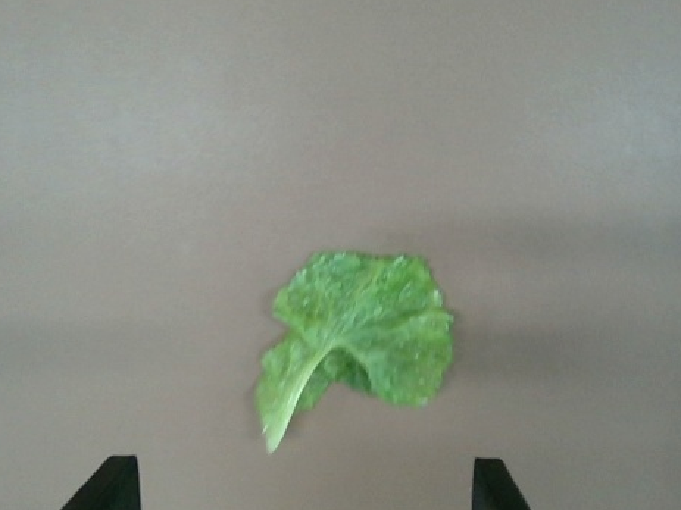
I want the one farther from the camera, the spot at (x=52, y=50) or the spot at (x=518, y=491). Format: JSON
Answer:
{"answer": "spot at (x=52, y=50)"}
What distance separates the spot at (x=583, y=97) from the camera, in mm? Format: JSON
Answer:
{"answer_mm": 400}
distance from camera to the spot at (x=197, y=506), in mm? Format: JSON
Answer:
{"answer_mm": 443}
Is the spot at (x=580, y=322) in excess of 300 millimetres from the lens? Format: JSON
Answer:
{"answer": true}
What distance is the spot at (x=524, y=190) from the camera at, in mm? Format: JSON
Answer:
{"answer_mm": 409}
